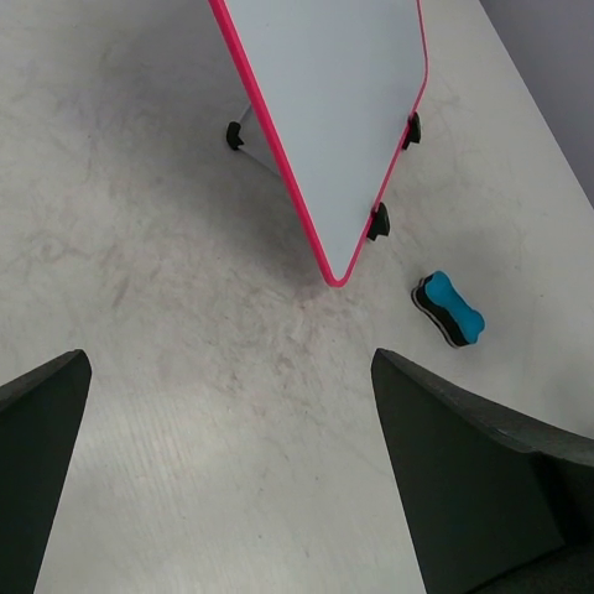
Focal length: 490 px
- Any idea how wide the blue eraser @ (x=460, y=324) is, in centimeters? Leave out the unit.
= 3.5
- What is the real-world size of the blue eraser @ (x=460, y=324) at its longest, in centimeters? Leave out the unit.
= 7.5
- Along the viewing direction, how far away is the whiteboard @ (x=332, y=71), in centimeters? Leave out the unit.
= 34.1
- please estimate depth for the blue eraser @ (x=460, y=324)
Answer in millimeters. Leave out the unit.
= 447
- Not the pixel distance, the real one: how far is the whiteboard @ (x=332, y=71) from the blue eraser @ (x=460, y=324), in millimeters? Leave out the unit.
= 254
